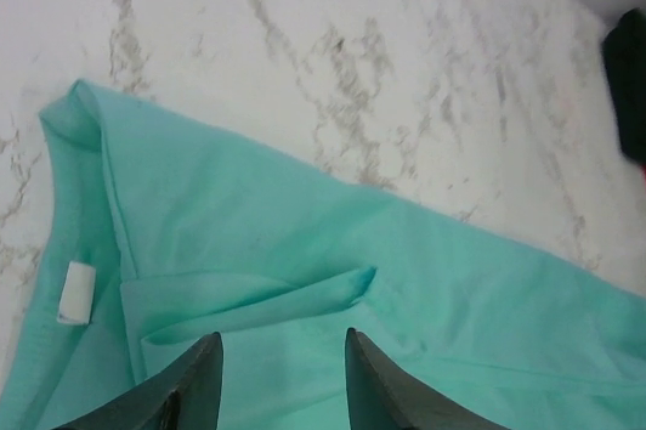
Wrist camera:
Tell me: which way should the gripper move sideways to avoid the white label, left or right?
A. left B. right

B

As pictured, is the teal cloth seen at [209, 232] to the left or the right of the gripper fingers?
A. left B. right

A

